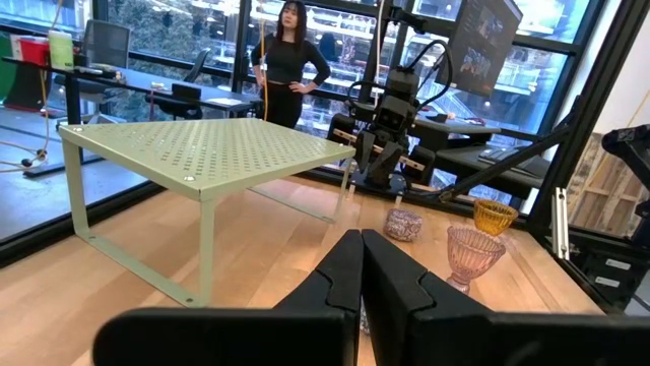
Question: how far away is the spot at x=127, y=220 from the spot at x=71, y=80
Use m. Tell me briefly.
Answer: Approximately 2.75 m.

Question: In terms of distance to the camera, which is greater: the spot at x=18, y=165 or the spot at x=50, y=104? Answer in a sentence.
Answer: The more distant is the spot at x=50, y=104.

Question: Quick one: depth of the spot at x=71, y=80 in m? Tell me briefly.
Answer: Close to 2.47 m.

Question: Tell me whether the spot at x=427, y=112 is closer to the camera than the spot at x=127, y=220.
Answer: Nope

